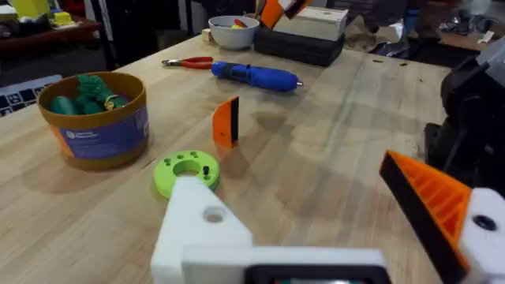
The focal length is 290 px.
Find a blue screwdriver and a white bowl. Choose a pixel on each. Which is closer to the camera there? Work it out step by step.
Blue screwdriver: pixel (256, 75), depth ≈ 64.0 cm
White bowl: pixel (233, 31), depth ≈ 80.4 cm
Depths: 64.0 < 80.4
Closer: blue screwdriver
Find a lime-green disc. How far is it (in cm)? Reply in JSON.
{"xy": [187, 170], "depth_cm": 41.7}
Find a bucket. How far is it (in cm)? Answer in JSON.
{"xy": [99, 118], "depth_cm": 35.8}
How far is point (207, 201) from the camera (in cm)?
13.9
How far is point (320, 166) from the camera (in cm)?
44.5
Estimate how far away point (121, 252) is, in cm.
31.4
